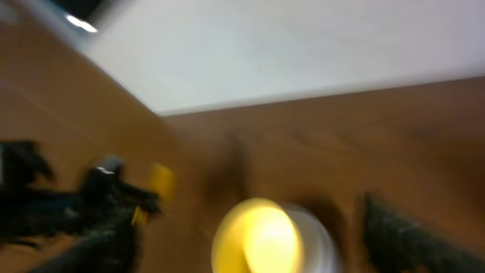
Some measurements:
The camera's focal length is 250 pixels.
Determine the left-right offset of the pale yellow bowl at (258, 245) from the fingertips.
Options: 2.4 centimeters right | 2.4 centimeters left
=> 2.4 centimeters right
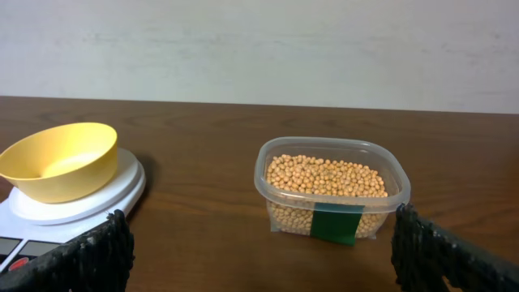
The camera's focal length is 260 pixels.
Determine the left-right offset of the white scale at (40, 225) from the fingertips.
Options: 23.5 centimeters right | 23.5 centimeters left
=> 23.5 centimeters left
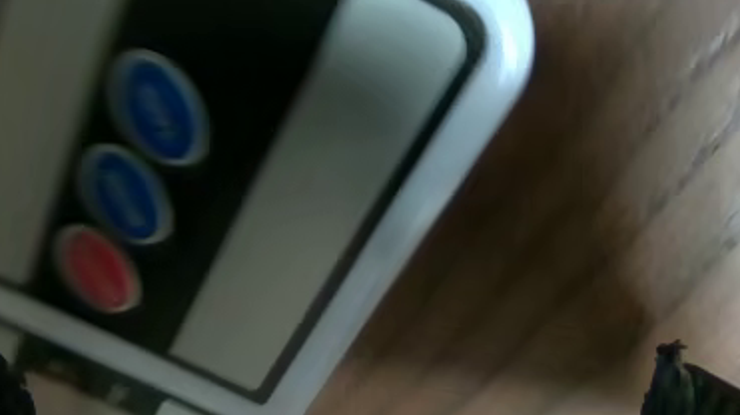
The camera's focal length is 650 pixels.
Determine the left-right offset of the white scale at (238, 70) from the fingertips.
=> 1.2 centimeters left.
